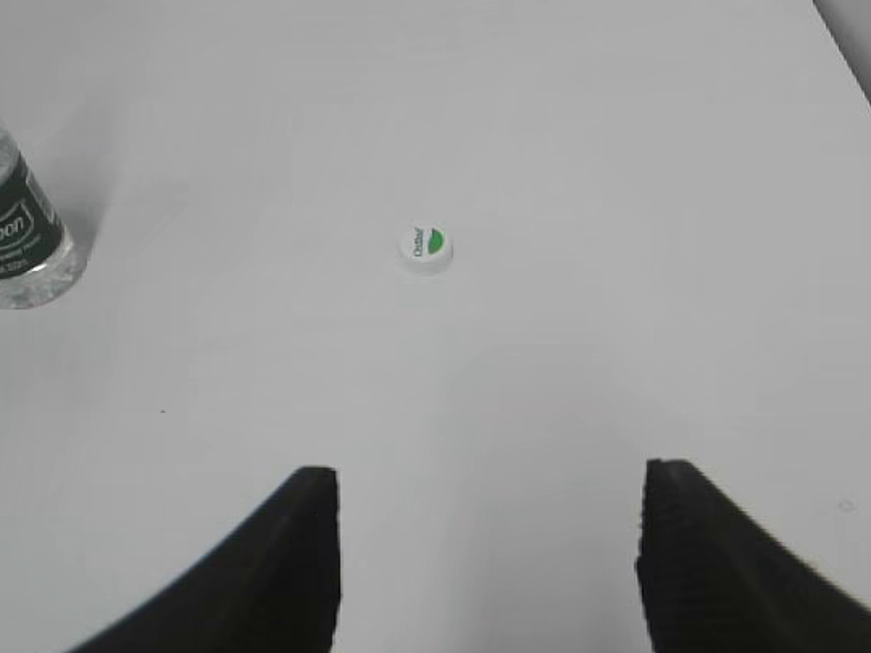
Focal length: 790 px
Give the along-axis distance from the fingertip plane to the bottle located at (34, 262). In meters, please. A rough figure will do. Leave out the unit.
0.32
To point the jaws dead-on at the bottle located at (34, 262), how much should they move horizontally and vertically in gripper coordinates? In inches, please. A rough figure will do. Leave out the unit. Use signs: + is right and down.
(-9, 2)
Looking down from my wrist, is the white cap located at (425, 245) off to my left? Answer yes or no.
yes
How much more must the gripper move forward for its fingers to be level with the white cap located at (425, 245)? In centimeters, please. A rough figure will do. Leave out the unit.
35
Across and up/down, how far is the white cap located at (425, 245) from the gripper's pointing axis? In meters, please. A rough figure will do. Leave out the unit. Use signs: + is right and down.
(-0.03, 0.06)
